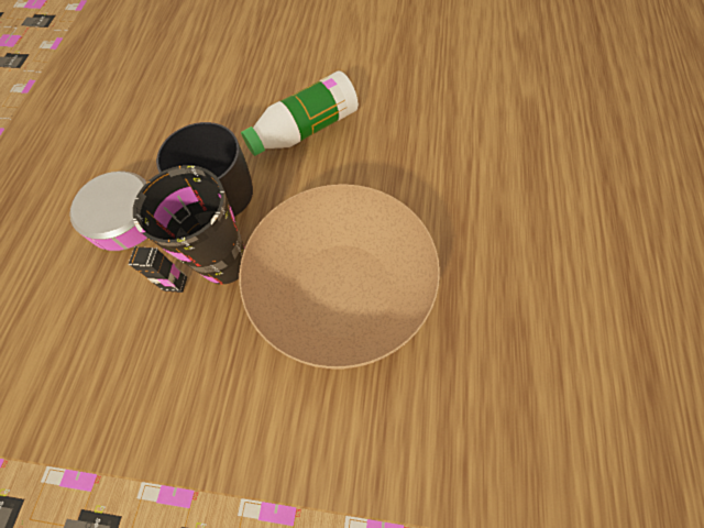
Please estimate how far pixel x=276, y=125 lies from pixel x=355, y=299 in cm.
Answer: 21.4 centimetres
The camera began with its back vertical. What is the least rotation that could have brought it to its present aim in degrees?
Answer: 65°
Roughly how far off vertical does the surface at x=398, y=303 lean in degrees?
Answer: 50°
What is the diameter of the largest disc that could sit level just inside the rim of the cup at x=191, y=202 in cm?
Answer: 6.8 centimetres
